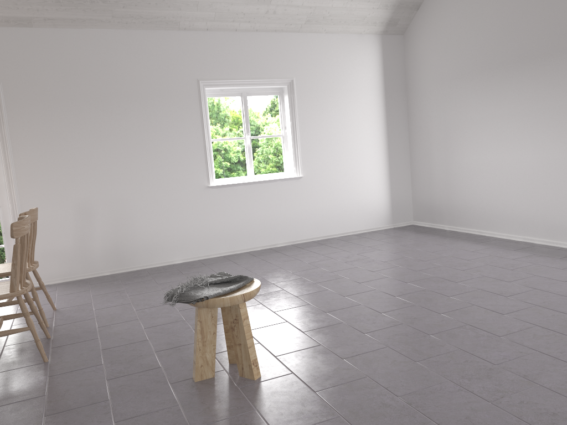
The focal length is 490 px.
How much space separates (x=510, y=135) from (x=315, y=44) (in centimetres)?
259

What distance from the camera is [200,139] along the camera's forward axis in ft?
18.8

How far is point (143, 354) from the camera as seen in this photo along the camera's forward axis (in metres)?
3.04

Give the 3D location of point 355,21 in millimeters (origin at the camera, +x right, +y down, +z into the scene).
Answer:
(912, -2426, 6246)

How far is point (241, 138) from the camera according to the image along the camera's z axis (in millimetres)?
6132

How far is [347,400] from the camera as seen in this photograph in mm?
2285

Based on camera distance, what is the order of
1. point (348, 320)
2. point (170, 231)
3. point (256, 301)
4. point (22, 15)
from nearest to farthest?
point (348, 320) < point (256, 301) < point (22, 15) < point (170, 231)

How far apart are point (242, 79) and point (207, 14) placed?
0.83 metres

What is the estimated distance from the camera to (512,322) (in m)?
3.05

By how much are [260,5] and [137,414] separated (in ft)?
15.3

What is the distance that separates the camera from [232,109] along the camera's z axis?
239 inches

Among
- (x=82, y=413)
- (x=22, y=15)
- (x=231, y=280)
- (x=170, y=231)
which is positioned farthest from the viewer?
(x=170, y=231)

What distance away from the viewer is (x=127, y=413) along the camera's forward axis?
2342 mm

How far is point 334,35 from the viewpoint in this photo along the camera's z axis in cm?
633

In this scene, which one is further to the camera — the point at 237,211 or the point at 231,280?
the point at 237,211

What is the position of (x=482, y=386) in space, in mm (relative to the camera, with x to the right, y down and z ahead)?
(933, 819, 2308)

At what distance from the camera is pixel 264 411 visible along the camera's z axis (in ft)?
7.38

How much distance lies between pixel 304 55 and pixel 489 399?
16.1 feet

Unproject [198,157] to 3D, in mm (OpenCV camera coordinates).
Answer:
(-993, -644, 5738)

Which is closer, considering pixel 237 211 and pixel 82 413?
pixel 82 413

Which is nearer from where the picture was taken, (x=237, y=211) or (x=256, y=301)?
(x=256, y=301)

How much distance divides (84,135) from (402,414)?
174 inches

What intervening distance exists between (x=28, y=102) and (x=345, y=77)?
148 inches
